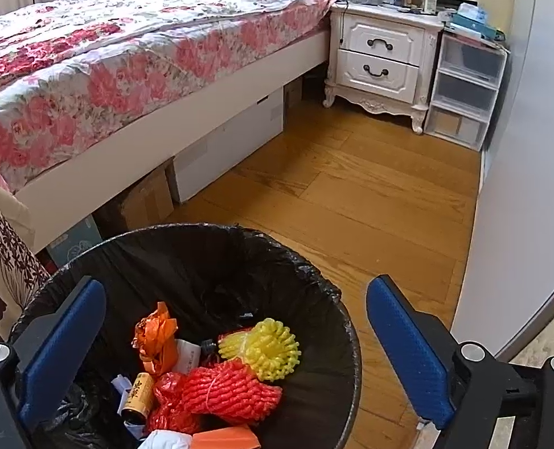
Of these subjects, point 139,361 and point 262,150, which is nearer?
point 139,361

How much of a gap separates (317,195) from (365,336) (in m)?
0.569

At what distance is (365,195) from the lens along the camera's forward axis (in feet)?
4.122

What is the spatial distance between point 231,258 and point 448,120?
1.573 meters

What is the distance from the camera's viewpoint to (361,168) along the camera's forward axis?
1.379 metres

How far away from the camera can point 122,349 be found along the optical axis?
0.307m

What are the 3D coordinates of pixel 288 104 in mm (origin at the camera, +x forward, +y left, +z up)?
(1611, -61, 568)

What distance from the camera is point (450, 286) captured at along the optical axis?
958 millimetres

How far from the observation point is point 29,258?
35.9cm

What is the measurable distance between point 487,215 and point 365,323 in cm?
51.1

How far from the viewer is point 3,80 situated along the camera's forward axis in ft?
1.601

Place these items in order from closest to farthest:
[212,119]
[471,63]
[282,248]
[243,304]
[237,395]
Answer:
[237,395], [282,248], [243,304], [212,119], [471,63]

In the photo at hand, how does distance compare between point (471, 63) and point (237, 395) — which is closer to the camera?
point (237, 395)

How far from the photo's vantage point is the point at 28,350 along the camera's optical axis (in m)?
0.066

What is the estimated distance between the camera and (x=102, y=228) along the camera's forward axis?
3.193 ft

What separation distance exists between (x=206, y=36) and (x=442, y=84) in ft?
3.757

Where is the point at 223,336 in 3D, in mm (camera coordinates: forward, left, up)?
(349, 53, -117)
